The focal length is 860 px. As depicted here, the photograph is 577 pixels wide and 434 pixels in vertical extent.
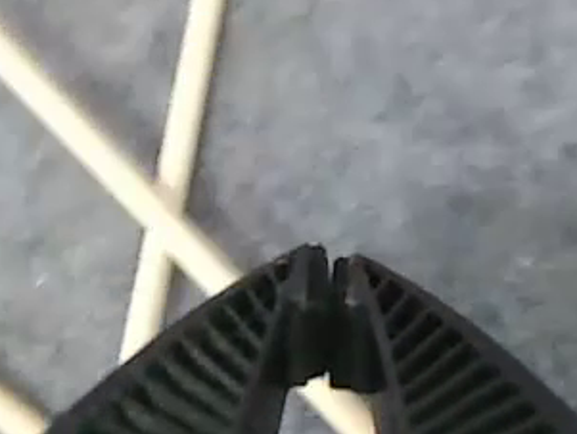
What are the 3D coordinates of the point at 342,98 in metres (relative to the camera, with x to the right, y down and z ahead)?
(0.010, -0.022, 0.160)

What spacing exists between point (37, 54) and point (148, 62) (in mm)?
24

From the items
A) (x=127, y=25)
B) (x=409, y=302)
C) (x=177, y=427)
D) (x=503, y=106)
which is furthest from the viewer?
(x=127, y=25)

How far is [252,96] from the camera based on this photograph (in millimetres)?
165

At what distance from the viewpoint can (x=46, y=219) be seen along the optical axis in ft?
0.565

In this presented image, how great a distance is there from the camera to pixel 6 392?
0.548 ft

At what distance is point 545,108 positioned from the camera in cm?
14.9

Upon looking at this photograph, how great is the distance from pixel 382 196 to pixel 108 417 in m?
0.071

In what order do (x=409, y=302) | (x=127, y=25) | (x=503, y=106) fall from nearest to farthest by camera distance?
(x=409, y=302)
(x=503, y=106)
(x=127, y=25)

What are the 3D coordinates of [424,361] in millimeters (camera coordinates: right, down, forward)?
(17, 18, 110)

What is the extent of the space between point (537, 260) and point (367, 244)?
0.099 ft

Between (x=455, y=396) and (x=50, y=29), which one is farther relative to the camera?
(x=50, y=29)

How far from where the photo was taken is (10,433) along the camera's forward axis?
16.4cm

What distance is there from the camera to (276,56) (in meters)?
0.165

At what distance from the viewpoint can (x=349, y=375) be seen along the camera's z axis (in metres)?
0.124

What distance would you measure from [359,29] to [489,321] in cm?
5.9

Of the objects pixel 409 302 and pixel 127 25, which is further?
pixel 127 25

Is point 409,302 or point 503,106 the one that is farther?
point 503,106

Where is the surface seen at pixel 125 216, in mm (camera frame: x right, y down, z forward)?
(-30, 0, 168)

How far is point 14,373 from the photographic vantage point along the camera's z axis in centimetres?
16.9

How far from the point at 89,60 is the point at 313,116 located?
0.157 ft

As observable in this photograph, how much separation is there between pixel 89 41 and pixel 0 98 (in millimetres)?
21

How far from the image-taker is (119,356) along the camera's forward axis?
16.4 centimetres
